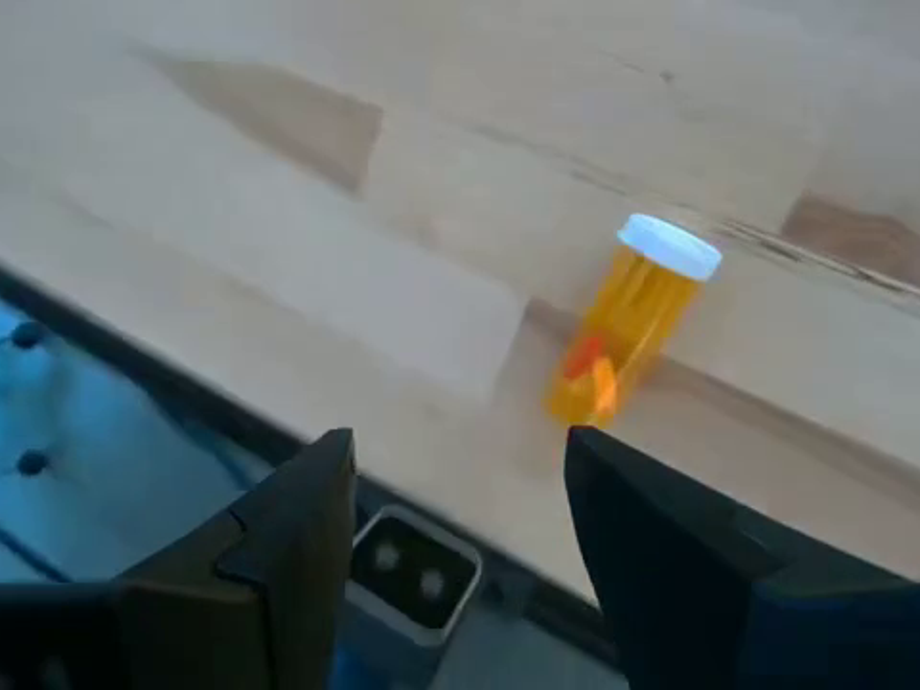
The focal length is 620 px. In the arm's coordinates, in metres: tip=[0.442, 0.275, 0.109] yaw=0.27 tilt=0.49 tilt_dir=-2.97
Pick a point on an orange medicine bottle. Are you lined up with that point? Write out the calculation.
Orange medicine bottle: at (664, 261)
Spot straight below the gripper: (590, 321)
Gap right in the image ≈ 0.019 m
Gap up in the image ≈ 0.022 m
Image right, in the arm's axes = (cos(yaw), sin(yaw)) = (cos(0.27), sin(0.27)) = (0.964, 0.267)
Image up, in the arm's axes = (-sin(yaw), cos(yaw)) = (-0.267, 0.964)
Move = gap right * image right + gap up * image up = 0.019 * (0.964, 0.267) + 0.022 * (-0.267, 0.964) = (0.012, 0.026) m
Target = tip + move = (0.442, 0.275) + (0.012, 0.026) = (0.454, 0.301) m
Length of the move = sqrt(0.012^2 + 0.026^2) = 0.029 m
Lined up (within 0.02 m)? 0.029 >= 0.02, so no
